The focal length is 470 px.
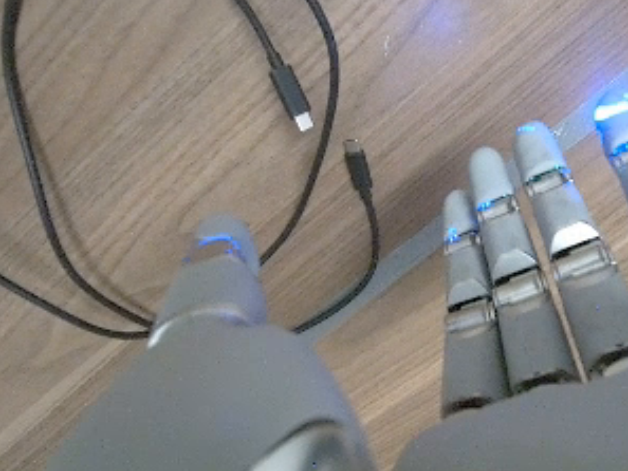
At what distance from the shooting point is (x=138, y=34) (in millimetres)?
249

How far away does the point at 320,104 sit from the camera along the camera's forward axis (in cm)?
26.1

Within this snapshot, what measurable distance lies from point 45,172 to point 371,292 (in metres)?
0.187

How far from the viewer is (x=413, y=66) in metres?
0.251

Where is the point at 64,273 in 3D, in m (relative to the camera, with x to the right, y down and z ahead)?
(-0.137, 0.022, 0.308)

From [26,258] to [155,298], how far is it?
66 mm

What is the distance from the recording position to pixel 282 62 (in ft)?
0.763

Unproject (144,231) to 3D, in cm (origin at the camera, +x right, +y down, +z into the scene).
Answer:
(-9.1, -0.1, 29.5)

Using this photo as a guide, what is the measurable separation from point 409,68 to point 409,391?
0.738 feet

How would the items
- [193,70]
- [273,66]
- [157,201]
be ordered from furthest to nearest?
[157,201] → [193,70] → [273,66]

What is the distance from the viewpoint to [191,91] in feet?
0.853

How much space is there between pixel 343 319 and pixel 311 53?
0.522 feet

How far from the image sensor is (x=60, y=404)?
1.156ft

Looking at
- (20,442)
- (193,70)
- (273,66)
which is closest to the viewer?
(273,66)

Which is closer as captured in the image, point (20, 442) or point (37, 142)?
point (37, 142)

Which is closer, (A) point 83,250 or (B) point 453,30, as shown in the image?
(B) point 453,30

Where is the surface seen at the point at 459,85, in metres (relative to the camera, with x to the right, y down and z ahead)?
(0.082, -0.077, 0.254)

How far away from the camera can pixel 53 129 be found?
0.887 feet

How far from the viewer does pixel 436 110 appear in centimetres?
26.1

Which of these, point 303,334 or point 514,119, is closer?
point 514,119

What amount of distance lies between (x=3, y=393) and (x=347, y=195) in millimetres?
250

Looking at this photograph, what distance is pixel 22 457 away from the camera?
374 millimetres

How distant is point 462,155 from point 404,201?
4.3cm
